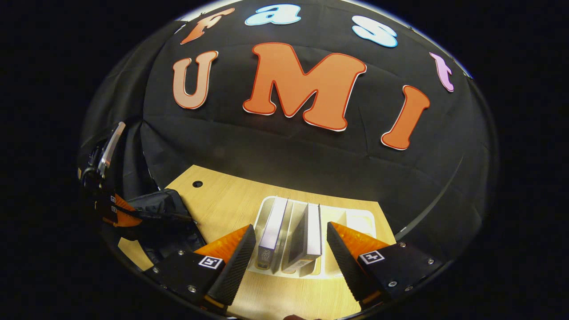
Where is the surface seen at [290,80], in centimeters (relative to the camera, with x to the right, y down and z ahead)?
(1.7, -28.7, 36.4)

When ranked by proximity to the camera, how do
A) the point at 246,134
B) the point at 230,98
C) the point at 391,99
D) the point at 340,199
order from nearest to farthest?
the point at 391,99 → the point at 230,98 → the point at 246,134 → the point at 340,199

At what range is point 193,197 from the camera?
0.52 meters

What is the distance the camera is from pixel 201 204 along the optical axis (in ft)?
1.63

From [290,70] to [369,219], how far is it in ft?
1.86

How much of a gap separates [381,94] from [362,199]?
59.9 cm

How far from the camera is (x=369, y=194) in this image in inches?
25.16

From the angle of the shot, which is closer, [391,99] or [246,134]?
[391,99]

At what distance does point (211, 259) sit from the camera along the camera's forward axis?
6.7cm

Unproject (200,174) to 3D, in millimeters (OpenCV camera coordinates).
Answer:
(-463, 63, 672)

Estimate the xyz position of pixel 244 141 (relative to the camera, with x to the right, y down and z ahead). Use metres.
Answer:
(-0.166, -0.102, 0.551)

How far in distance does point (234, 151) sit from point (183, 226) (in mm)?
407

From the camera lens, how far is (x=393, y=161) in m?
0.48

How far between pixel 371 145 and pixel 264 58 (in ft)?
1.67

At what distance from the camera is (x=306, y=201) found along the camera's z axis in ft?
2.10

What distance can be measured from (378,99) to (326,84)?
0.18 m

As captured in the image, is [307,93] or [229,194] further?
[229,194]

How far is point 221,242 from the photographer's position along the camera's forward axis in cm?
9.9

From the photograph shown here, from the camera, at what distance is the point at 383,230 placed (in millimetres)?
487

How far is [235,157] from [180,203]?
336mm

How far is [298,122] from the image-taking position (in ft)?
1.51

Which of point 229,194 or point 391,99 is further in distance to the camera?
point 229,194

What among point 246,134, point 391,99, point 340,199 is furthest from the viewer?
point 340,199
